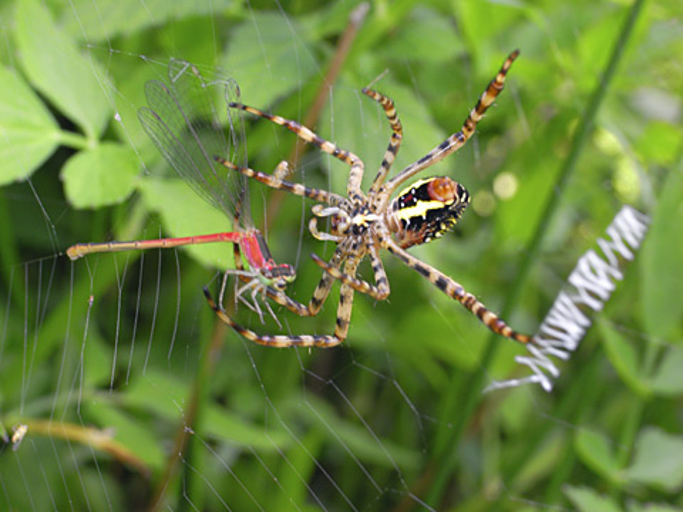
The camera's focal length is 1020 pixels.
<question>How wide is the damselfly seen at (212, 181) from the gripper's point of view?</question>
<answer>0.030 m</answer>
<question>At what distance from the camera does the damselfly seen at (212, 181) appear?</question>
<answer>0.112 m</answer>
